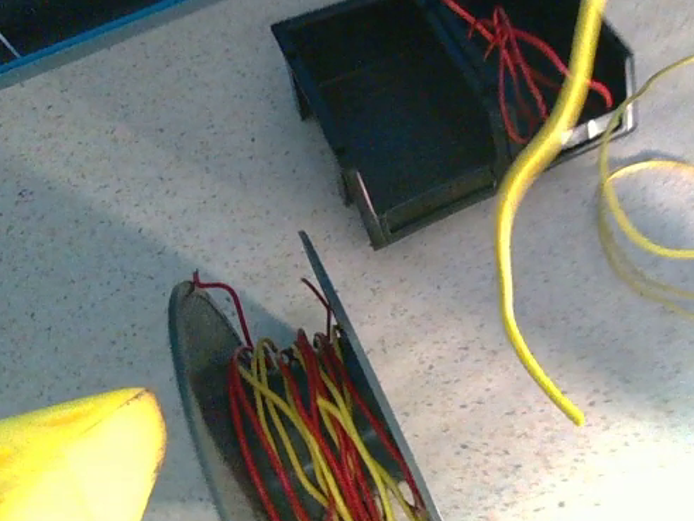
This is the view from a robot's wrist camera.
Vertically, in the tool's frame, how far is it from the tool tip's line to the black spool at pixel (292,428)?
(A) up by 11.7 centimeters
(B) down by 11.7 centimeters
B
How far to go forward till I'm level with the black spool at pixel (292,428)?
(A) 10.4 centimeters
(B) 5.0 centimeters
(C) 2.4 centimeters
A
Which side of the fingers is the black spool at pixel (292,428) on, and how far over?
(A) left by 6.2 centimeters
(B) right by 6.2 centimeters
A
